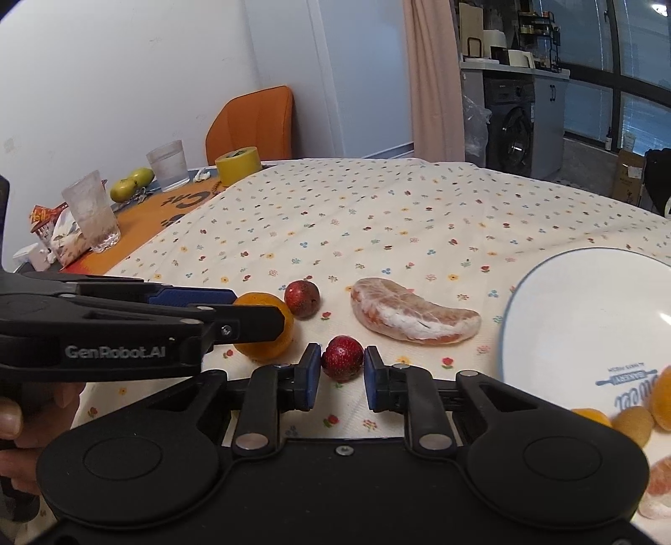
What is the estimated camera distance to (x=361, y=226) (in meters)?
0.31

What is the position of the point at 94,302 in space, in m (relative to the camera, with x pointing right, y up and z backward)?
(-0.095, -0.010, -0.090)

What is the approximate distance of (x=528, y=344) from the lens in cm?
13.7

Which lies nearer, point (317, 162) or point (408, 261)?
point (408, 261)

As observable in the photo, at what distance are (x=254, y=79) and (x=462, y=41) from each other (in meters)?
1.00

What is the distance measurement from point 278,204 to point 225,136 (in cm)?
97.8

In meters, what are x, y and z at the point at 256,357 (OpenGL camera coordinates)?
(-0.053, -0.048, -0.177)

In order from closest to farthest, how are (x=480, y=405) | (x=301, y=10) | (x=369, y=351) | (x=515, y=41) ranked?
1. (x=480, y=405)
2. (x=369, y=351)
3. (x=301, y=10)
4. (x=515, y=41)

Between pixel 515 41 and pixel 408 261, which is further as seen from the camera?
pixel 515 41

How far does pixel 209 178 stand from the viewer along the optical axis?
0.59 m

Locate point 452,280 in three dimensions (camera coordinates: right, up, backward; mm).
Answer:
(79, -2, -223)

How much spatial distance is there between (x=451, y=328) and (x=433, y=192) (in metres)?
0.23

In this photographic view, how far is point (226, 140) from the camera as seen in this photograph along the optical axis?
3.732 ft

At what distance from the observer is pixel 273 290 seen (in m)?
0.24

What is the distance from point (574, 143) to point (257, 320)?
273.6 cm

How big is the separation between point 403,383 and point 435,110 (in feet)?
3.88

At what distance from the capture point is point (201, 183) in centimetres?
57.2

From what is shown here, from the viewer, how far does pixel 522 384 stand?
0.12m

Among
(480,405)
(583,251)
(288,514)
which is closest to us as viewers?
(288,514)

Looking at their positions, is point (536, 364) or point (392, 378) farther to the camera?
point (536, 364)

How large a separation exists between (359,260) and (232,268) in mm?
120

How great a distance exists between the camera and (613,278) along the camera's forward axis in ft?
0.51

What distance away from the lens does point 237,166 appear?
1.593 ft
